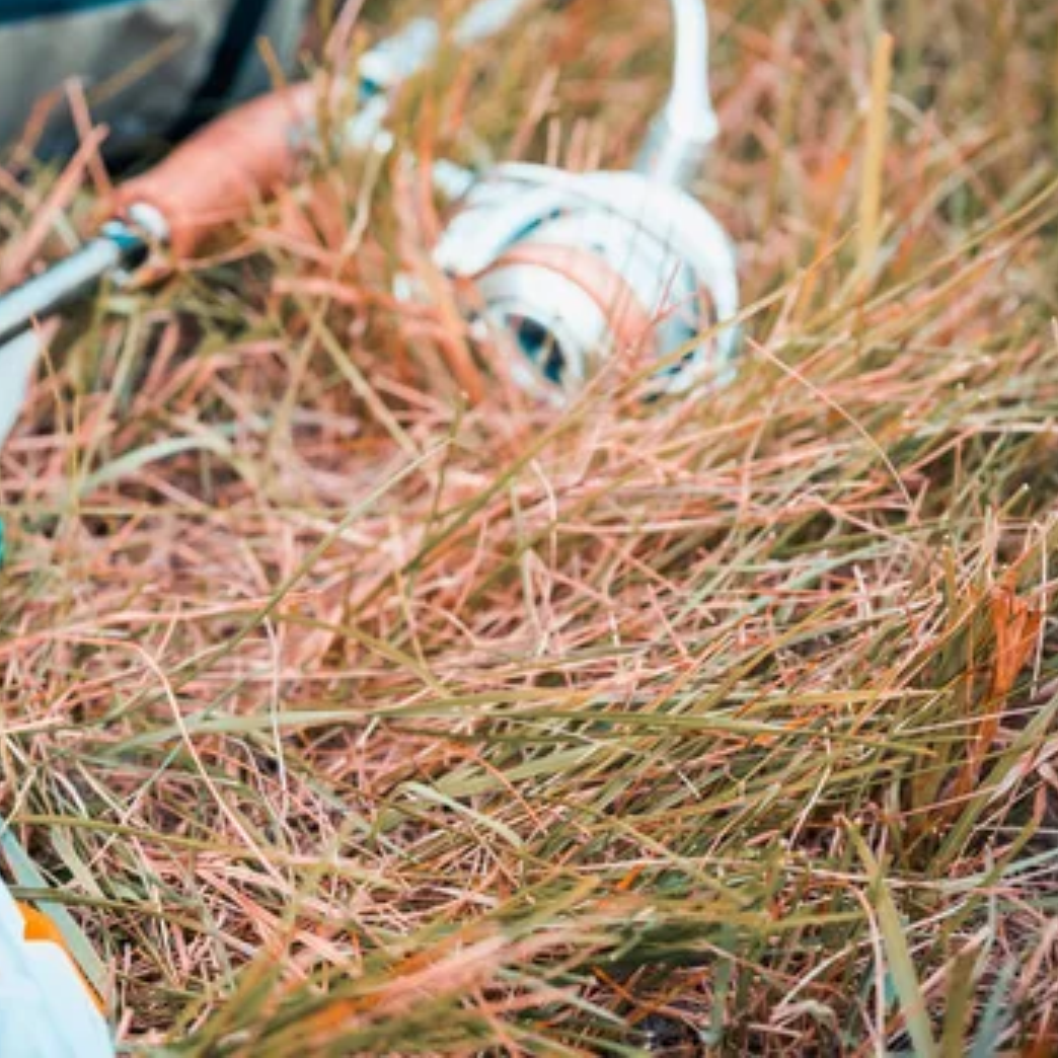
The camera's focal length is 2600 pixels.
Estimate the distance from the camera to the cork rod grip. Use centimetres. 90
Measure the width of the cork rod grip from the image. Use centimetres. 3
